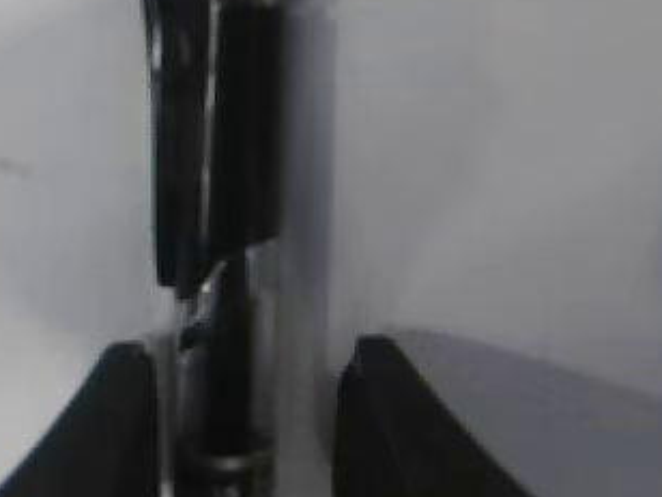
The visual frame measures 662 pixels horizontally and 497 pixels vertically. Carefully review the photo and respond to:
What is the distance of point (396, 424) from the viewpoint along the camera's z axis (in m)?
0.098

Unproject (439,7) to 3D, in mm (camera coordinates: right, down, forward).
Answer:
(12, -27, 116)

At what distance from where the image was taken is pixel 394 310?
4.88 inches

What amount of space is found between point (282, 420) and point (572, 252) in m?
0.039

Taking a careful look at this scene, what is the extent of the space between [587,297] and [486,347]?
0.50 inches

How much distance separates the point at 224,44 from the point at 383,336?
0.120 ft

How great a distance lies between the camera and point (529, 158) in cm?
12.0

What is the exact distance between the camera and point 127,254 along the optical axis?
0.122 metres

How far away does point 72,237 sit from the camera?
12.1cm

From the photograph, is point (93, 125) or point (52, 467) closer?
point (52, 467)

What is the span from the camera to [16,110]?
0.118 metres

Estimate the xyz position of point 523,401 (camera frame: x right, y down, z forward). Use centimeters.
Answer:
(2.2, 1.7, 12.7)

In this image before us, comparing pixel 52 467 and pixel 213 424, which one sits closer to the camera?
pixel 52 467

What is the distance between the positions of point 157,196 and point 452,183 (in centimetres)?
3.3

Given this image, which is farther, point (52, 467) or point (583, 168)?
point (583, 168)

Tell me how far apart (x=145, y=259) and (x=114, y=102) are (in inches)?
0.73

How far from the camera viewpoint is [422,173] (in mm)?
120

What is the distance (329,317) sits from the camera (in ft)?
0.406

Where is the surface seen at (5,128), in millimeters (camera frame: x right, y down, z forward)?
(-37, -14, 118)

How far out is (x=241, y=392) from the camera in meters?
0.114
